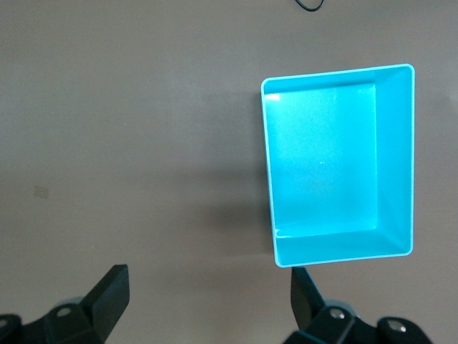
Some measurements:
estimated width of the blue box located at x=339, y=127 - 0.253 meters
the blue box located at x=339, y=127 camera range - 0.548 meters
